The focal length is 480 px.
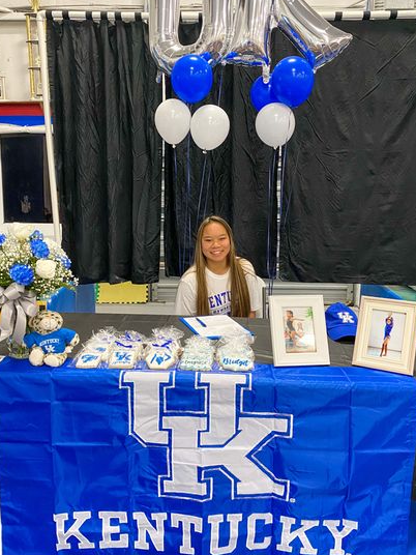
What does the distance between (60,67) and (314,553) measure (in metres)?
3.05

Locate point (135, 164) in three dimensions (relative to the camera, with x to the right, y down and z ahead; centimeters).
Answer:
(-49, -76, 321)

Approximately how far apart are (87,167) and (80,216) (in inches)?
13.6

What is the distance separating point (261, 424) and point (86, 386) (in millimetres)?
571

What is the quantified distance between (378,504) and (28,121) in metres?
3.76

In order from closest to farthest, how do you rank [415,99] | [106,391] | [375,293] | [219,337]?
[106,391]
[219,337]
[415,99]
[375,293]

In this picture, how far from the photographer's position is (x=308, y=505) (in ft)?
5.24

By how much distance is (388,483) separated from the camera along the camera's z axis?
1.57 meters

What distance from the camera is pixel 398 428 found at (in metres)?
1.53

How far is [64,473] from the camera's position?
1.63 meters

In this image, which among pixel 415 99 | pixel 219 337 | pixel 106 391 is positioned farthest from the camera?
pixel 415 99

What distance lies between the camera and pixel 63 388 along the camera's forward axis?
5.16ft

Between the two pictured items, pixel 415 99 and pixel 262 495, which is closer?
pixel 262 495

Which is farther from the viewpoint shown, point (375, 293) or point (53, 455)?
point (375, 293)

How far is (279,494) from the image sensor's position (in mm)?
1604

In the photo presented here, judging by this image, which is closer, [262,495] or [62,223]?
[262,495]

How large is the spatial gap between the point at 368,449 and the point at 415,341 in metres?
0.37

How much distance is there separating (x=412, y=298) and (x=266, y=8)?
2294 millimetres

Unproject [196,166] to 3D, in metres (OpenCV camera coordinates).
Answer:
(-0.08, -0.76, 3.28)

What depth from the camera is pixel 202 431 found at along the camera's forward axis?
1.57 m

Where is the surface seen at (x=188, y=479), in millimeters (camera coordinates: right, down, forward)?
(-62, 656, 1596)

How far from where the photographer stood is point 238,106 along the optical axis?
3.17 meters

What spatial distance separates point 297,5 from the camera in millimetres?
2143
